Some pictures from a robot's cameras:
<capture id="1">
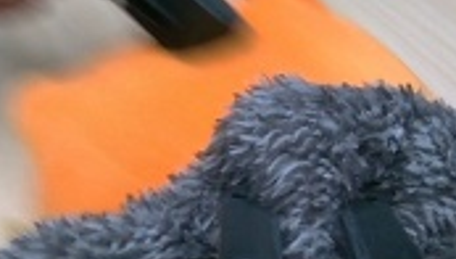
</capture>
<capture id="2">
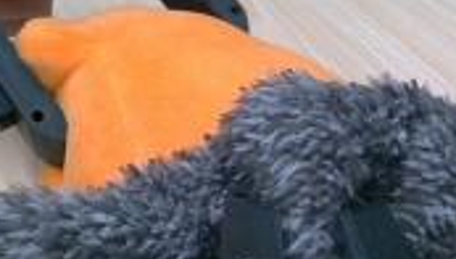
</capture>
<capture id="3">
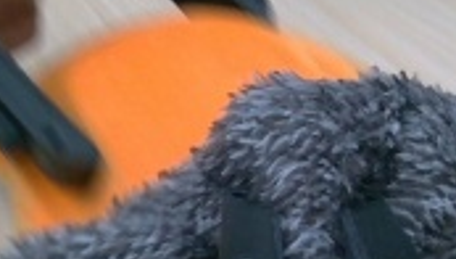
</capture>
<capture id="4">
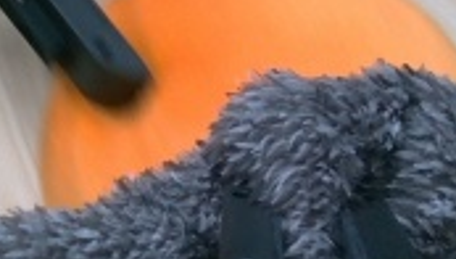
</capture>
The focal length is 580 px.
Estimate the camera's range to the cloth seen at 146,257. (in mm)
85
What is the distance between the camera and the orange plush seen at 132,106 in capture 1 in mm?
133
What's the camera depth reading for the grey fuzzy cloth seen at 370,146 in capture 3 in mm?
85
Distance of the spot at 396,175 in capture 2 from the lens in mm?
88
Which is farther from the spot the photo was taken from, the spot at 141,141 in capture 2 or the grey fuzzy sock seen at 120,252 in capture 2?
spot at 141,141 in capture 2
